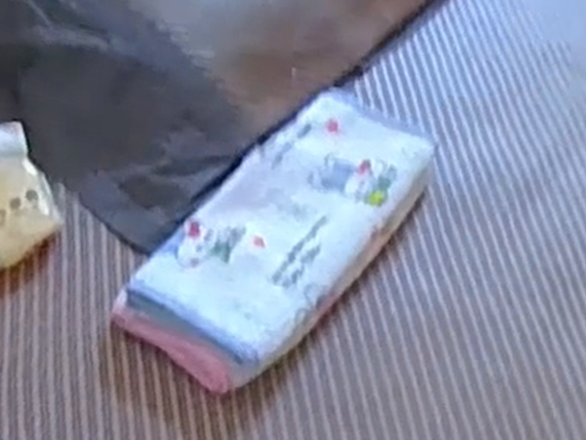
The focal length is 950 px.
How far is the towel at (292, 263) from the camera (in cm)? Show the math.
Opposite edges: (396, 125), (168, 357)
Actual size ≈ 24.2 cm
Size in pixels = √((396 − 168)² + (357 − 125)²) = 325 px
Distance = focal length × actual size / size in pixels = 950 × 24.2 / 325 = 70.7 cm
